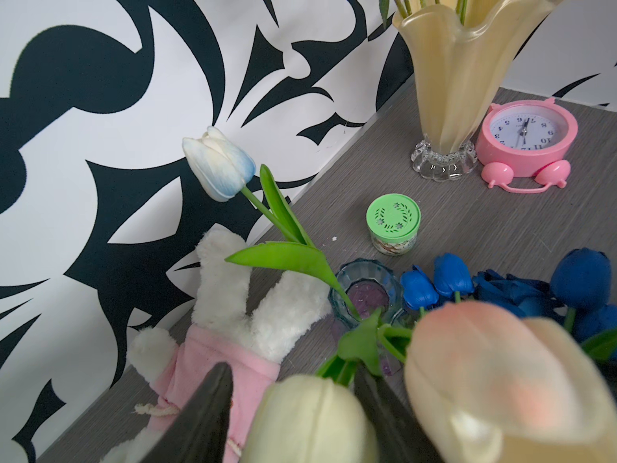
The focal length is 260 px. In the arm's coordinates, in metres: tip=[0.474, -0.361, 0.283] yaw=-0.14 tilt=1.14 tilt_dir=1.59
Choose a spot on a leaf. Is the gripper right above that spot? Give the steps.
Leaf: pixel (277, 201)
Spot straight below the gripper: (364, 418)
Error right in the image ≈ -0.028 m
Error up in the image ≈ 0.131 m
Image right, in the arm's axes = (cos(yaw), sin(yaw)) = (cos(-0.14), sin(-0.14)) = (0.990, -0.140)
Image up, in the arm's axes = (-sin(yaw), cos(yaw)) = (0.140, 0.990)
Move = error right × image right + error up × image up = -0.028 × (0.990, -0.140) + 0.131 × (0.140, 0.990) = (-0.009, 0.134) m
Goal = tip + move = (0.474, -0.361) + (-0.009, 0.134) = (0.465, -0.227) m
Distance to move = √((-0.009)² + 0.134²) = 0.134 m
Lined up (within 0.02 m)? 0.134 ≥ 0.02, so no
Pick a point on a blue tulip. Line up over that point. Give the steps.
Blue tulip: pixel (581, 279)
Spot straight below the gripper: (364, 418)
Error right in the image ≈ 0.187 m
Error up in the image ≈ 0.074 m
Image right, in the arm's axes = (cos(yaw), sin(yaw)) = (cos(-0.14), sin(-0.14)) = (0.990, -0.140)
Image up, in the arm's axes = (-sin(yaw), cos(yaw)) = (0.140, 0.990)
Move = error right × image right + error up × image up = 0.187 × (0.990, -0.140) + 0.074 × (0.140, 0.990) = (0.195, 0.047) m
Goal = tip + move = (0.474, -0.361) + (0.195, 0.047) = (0.669, -0.314) m
Distance to move = √(0.195² + 0.047²) = 0.201 m
Lined up before the move (within 0.02 m)? 0.201 ≥ 0.02, so no
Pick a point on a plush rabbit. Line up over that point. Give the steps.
Plush rabbit: pixel (253, 342)
Spot straight below the gripper: (364, 418)
Error right in the image ≈ -0.106 m
Error up in the image ≈ 0.066 m
Image right, in the arm's axes = (cos(yaw), sin(yaw)) = (cos(-0.14), sin(-0.14)) = (0.990, -0.140)
Image up, in the arm's axes = (-sin(yaw), cos(yaw)) = (0.140, 0.990)
Move = error right × image right + error up × image up = -0.106 × (0.990, -0.140) + 0.066 × (0.140, 0.990) = (-0.096, 0.080) m
Goal = tip + move = (0.474, -0.361) + (-0.096, 0.080) = (0.378, -0.281) m
Distance to move = √((-0.096)² + 0.080²) = 0.125 m
Lined up before the move (within 0.02 m)? 0.125 ≥ 0.02, so no
